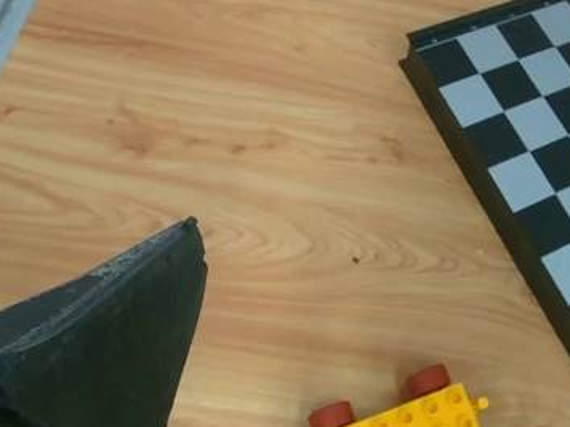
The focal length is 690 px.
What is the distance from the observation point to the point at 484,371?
0.446 metres

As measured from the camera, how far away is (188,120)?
1.690 ft

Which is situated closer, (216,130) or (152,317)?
(152,317)

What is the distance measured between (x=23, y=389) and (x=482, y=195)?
430 millimetres

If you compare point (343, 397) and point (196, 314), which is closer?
point (196, 314)

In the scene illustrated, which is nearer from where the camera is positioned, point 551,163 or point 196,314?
point 196,314

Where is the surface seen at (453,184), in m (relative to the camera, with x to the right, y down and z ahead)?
(0.125, -0.021, 0.498)

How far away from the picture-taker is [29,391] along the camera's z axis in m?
0.088

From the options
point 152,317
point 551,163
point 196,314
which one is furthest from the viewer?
point 551,163

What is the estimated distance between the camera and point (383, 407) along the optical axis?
0.439 meters

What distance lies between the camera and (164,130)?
51.2cm

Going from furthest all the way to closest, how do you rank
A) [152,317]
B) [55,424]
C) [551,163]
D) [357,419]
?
[551,163] > [357,419] > [152,317] > [55,424]

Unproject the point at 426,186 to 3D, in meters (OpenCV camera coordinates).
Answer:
(0.104, -0.020, 0.497)

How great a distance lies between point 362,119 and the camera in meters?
0.518

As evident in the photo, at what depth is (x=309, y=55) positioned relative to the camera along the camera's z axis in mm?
539

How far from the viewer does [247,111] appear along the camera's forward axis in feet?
1.704

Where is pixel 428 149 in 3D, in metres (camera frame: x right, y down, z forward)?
(0.108, -0.048, 0.509)

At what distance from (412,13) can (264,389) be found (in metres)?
0.319

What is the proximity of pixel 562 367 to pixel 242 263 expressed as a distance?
0.225 m

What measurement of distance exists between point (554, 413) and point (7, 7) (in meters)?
0.493

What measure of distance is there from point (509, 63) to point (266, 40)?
7.47 inches

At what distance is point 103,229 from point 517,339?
0.933 ft

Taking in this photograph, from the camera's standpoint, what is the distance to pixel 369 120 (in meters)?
0.518
